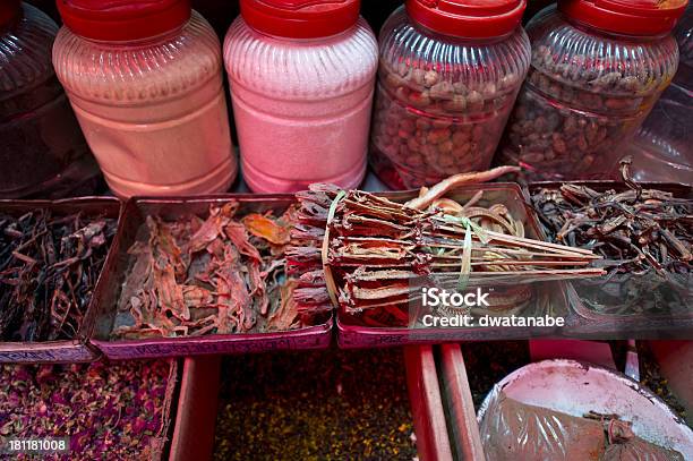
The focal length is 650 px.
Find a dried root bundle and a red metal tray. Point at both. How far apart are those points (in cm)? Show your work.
Dried root bundle: pixel (409, 249), depth ≈ 59.3 cm
Red metal tray: pixel (188, 343), depth ≈ 60.9 cm
Gap across the image ≈ 22.4 cm
Depth gap = 60.9 - 59.3 = 1.6 cm
Straight-line distance = sqrt(gap across the image^2 + depth gap^2) = sqrt(22.4^2 + 1.6^2) = 22.5 cm
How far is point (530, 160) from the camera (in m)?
0.77
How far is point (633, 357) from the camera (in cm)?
69.8
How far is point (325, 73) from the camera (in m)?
0.65
